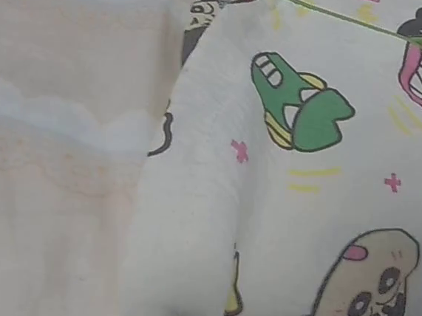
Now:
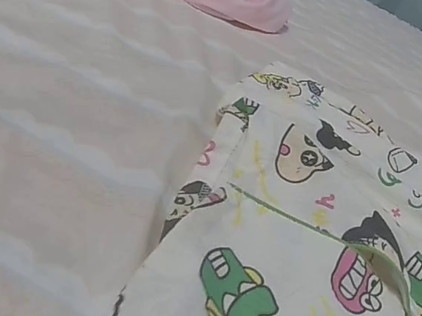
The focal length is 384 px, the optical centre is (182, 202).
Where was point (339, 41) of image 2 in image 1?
out of view
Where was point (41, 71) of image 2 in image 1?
out of view
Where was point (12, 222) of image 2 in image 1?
out of view
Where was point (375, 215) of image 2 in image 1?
out of view
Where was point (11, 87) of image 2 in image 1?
out of view
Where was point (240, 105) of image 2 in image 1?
out of view
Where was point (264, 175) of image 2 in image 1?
out of view
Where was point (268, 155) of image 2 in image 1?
out of view
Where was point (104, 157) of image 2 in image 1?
out of view
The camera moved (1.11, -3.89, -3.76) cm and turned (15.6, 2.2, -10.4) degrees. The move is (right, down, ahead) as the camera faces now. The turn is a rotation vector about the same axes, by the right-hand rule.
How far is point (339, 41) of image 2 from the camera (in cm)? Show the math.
Same point in image 1: out of view, so can't triangulate
Depth by eye ≈ 55.9 cm
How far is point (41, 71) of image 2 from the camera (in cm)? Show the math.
Same point in image 1: out of view, so can't triangulate
Depth by eye ≈ 26.3 cm
